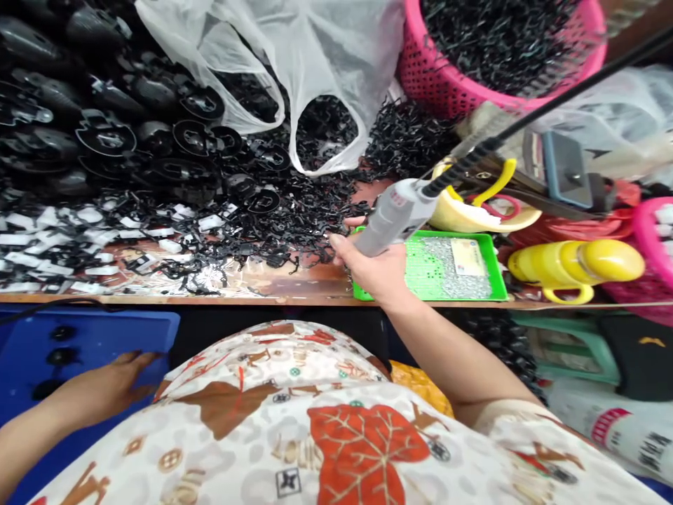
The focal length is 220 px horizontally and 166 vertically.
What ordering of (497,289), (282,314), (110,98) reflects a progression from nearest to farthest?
1. (110,98)
2. (497,289)
3. (282,314)

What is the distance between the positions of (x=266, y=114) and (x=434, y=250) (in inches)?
15.98

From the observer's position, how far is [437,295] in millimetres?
384

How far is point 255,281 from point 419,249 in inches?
11.24

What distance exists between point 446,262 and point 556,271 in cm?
15.9

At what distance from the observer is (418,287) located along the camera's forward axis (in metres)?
0.380

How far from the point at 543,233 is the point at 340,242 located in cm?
40.9

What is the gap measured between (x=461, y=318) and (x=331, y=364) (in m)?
0.781

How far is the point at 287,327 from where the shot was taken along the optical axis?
33.6 cm

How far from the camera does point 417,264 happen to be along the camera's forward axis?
0.394 metres

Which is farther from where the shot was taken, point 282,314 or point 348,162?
point 282,314

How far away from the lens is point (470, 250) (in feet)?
1.371

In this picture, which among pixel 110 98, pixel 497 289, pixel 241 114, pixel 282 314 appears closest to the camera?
pixel 110 98

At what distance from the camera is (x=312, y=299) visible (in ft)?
1.093

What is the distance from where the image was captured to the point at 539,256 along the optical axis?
399 mm

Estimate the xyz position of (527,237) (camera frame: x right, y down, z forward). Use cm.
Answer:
(35.3, -3.9, 45.1)

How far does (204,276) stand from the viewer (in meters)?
0.305

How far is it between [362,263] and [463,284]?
0.819 feet

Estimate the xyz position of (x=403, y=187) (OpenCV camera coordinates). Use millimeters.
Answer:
(46, -60, 158)

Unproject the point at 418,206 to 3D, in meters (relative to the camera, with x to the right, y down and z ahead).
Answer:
(0.055, -0.042, 0.157)

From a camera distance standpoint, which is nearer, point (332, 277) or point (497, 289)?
point (332, 277)

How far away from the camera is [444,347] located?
25.5 cm
